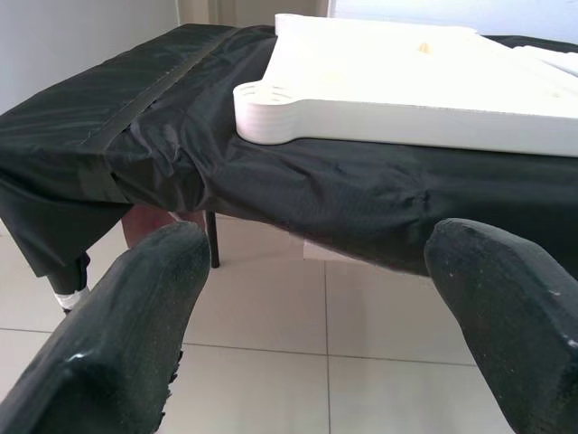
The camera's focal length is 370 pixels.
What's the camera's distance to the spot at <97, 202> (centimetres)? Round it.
Estimated at 30 cm.
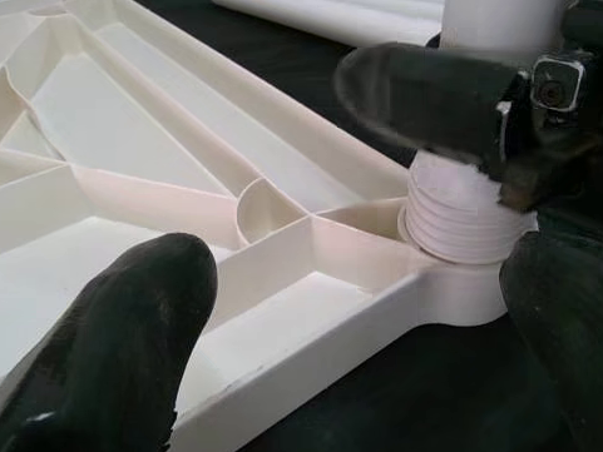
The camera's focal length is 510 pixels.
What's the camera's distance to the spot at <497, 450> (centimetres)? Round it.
Estimated at 16 cm.
